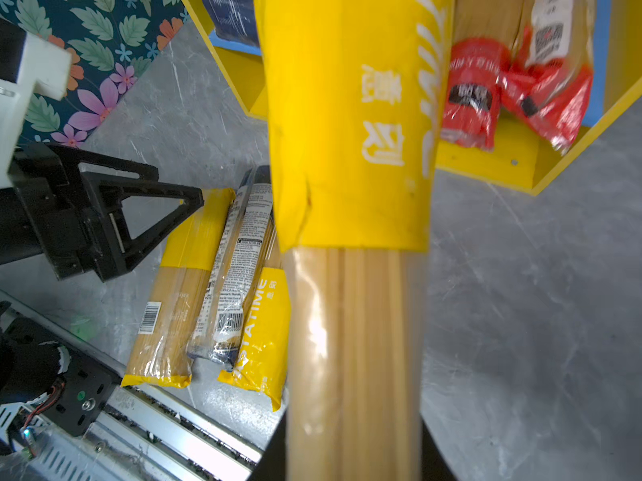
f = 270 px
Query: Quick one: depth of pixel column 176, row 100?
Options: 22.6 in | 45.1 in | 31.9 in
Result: 22.6 in
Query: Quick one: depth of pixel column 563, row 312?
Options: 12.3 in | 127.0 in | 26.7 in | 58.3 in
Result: 12.3 in
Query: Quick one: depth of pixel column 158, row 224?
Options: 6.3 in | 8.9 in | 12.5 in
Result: 8.9 in
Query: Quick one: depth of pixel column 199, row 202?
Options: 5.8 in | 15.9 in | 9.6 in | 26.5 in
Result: 9.6 in
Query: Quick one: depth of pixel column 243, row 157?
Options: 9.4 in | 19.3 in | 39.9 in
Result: 19.3 in
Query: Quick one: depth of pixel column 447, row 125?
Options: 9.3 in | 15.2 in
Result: 9.3 in
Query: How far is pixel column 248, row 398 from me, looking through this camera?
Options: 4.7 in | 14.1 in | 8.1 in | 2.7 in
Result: 14.1 in
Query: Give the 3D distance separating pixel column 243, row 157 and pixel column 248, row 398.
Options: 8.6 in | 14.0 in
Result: 14.0 in
